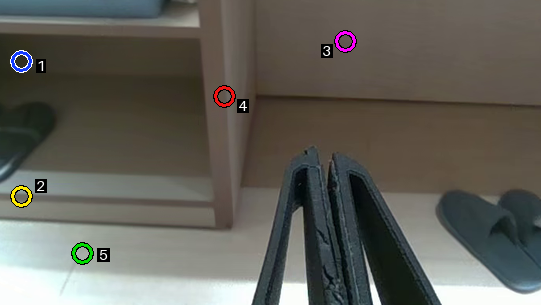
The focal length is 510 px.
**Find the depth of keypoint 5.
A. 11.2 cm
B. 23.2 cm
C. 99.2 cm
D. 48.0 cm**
C

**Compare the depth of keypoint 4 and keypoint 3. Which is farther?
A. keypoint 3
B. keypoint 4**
A

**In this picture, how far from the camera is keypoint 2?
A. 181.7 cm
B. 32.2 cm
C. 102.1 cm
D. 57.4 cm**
C

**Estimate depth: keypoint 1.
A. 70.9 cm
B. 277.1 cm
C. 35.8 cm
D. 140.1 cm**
D

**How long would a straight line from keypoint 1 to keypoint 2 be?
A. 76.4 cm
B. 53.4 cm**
B

